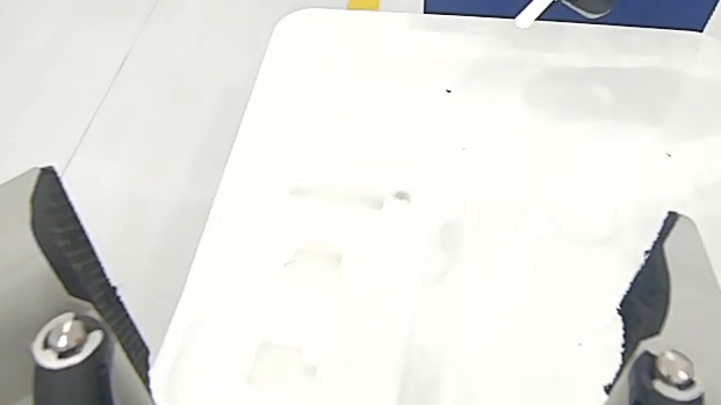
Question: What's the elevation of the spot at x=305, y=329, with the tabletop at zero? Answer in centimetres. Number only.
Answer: 3.1

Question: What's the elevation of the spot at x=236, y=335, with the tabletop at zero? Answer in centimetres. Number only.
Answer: 3.3

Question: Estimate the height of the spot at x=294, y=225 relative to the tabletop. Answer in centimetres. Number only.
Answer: 2.7

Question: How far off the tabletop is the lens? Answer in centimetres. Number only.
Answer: 48.3

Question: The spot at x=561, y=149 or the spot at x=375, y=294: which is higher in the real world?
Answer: spot at x=375, y=294

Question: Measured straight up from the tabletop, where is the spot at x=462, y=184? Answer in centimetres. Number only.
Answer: 0.0

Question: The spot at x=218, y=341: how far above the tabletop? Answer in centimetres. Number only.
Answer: 3.3

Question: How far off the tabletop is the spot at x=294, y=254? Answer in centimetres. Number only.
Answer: 2.7

